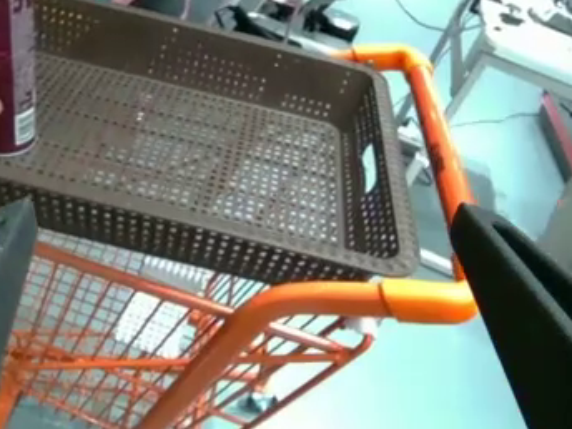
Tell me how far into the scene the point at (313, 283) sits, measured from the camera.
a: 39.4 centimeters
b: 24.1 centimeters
a: 39.4 centimeters
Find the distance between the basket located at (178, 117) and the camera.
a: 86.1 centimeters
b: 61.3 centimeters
b: 61.3 centimeters
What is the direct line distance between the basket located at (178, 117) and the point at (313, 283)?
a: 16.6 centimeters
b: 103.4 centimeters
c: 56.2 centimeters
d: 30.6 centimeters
d: 30.6 centimeters
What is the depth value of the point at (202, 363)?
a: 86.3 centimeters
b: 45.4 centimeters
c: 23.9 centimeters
b: 45.4 centimeters
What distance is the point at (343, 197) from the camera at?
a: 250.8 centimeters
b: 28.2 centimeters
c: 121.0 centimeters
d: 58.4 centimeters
d: 58.4 centimeters
